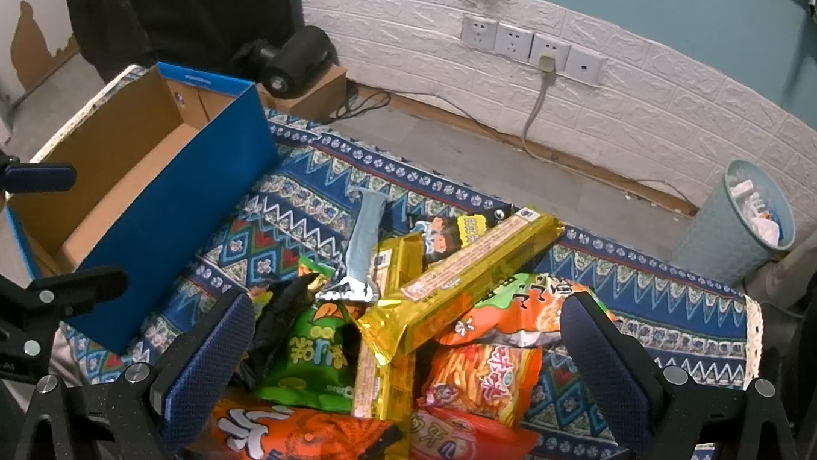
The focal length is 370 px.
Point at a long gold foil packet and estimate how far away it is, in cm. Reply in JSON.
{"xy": [414, 314], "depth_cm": 23.9}
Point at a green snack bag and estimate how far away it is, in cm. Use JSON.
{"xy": [310, 374], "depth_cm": 24.5}
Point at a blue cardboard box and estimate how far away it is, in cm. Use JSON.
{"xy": [193, 175], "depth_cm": 31.6}
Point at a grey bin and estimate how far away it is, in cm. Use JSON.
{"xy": [719, 246], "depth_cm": 57.1}
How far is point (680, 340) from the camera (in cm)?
28.6
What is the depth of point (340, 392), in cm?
24.9
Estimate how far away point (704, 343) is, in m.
0.274
